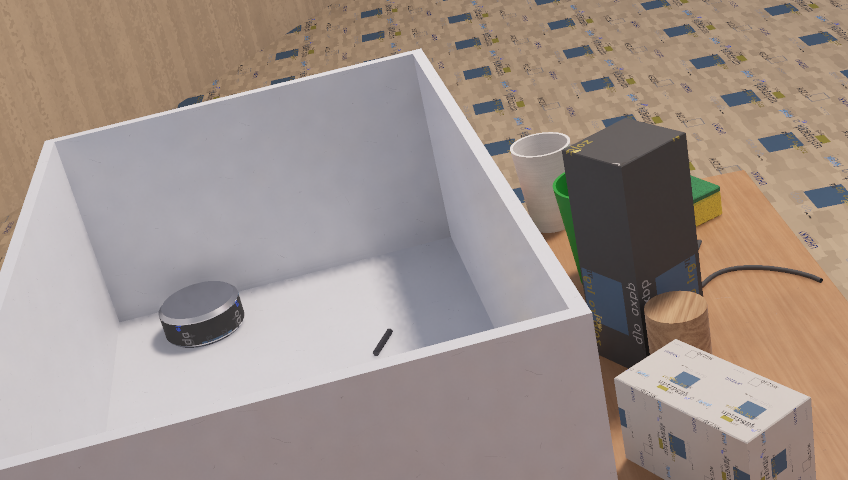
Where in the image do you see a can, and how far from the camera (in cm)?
(201, 314), 120.7 cm

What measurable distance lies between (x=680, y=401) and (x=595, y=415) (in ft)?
0.451

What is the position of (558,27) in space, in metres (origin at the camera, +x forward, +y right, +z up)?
(4.508, 0.511, 0.807)

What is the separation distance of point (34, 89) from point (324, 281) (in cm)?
296.4

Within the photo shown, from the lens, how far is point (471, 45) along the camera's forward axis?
14.834 feet

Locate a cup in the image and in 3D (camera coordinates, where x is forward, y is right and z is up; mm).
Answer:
[540,176], at (1262, 124, 68)

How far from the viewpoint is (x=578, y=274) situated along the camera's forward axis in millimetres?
1207

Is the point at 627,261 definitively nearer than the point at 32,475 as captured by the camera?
No

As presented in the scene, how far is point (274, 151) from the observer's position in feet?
4.117

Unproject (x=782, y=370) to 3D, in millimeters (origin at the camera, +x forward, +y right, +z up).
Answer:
(994, 300, -109)

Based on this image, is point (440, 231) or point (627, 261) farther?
point (440, 231)

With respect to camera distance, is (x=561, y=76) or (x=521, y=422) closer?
(x=521, y=422)

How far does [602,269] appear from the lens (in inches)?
39.71

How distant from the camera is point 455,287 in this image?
4.021ft

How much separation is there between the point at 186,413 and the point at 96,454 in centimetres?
5.6

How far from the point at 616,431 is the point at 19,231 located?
52.8 centimetres

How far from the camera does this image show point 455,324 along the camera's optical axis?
1159 mm

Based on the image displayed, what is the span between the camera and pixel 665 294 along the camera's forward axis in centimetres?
99.4

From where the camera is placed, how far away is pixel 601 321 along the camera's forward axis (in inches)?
41.03
